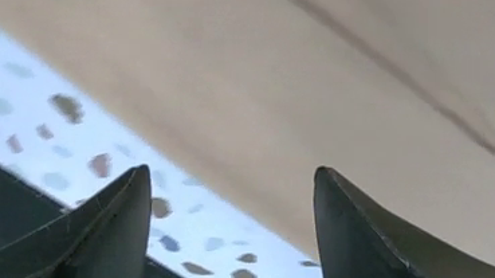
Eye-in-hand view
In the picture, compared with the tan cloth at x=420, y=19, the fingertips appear lower.
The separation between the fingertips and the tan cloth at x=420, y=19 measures 4 inches.
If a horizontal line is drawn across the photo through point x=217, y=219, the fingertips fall above it.
